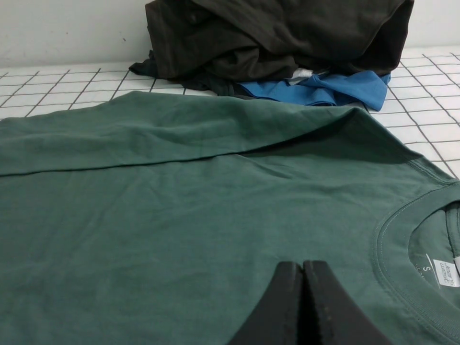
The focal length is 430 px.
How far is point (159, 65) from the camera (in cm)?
62.5
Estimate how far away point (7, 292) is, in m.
0.314
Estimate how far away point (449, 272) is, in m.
0.318
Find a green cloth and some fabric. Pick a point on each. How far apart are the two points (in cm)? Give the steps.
Green cloth: pixel (150, 194), depth ≈ 41.1 cm
Fabric: pixel (331, 89), depth ≈ 55.9 cm
Offset across the image ≈ 22.7 cm
Depth offset = 55.9 - 41.1 = 14.8 cm
Straight-line distance = √(offset across the image² + depth offset²) = √(22.7² + 14.8²) = 27.1 cm
